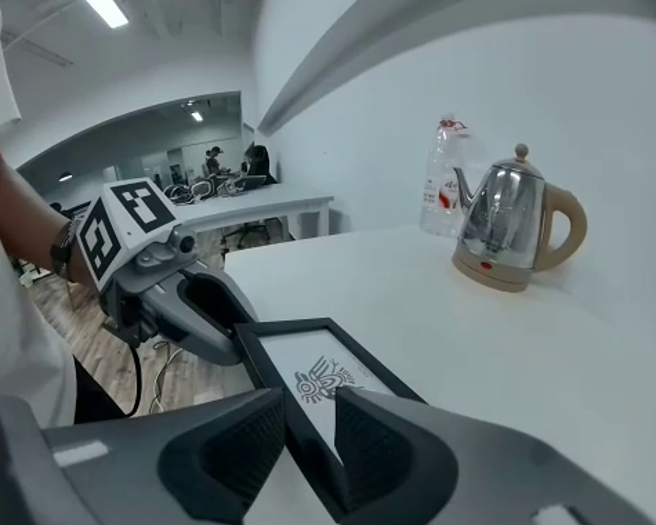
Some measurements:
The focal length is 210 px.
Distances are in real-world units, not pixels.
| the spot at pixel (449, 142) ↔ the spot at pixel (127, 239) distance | 62.7 centimetres |
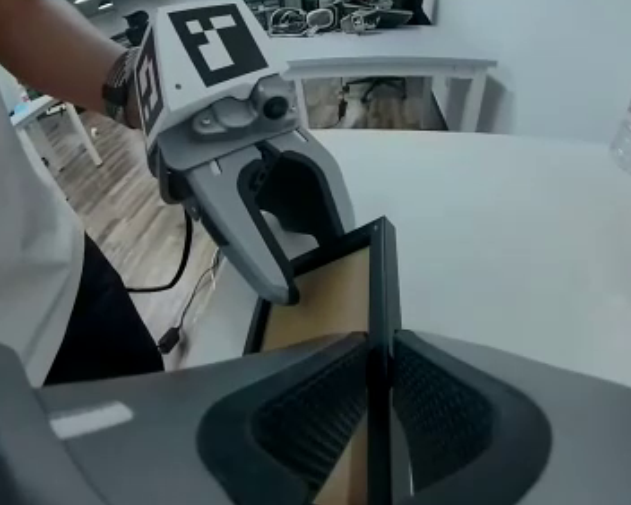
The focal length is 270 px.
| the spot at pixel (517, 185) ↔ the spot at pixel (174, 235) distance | 156.5 centimetres |
